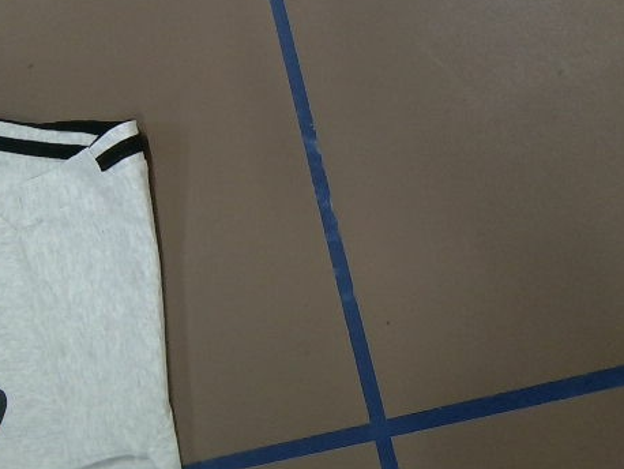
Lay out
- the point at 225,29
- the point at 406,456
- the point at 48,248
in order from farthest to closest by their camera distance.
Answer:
the point at 48,248
the point at 225,29
the point at 406,456

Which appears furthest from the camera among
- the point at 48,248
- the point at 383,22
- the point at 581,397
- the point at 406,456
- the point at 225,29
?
the point at 48,248

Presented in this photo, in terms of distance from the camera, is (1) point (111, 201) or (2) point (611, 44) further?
(1) point (111, 201)

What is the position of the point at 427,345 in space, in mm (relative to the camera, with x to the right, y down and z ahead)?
(66, 64, 363)

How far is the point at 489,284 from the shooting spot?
351mm

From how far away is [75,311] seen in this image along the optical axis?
0.464 metres

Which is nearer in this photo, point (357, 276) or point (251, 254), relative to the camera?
point (357, 276)

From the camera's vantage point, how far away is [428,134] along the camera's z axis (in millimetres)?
372

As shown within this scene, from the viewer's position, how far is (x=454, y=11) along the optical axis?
0.373m

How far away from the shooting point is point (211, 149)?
434mm

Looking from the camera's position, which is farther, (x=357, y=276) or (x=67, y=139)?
(x=67, y=139)

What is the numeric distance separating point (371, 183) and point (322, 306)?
81 millimetres

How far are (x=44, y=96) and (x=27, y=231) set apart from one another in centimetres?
10.6

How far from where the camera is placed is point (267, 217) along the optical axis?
0.412m

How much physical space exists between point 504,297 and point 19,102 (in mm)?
400

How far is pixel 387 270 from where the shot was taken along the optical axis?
376 millimetres

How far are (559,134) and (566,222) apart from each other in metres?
0.050

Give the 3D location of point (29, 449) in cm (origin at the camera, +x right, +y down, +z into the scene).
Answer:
(-20.0, 15.2, 47.1)

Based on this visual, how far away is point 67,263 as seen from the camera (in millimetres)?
472

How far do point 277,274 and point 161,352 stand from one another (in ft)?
0.313

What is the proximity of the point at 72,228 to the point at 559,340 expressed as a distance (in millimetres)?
341

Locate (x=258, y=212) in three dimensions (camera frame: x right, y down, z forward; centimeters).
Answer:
(-3.5, -1.5, 41.5)

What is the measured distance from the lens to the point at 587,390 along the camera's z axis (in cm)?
32.7
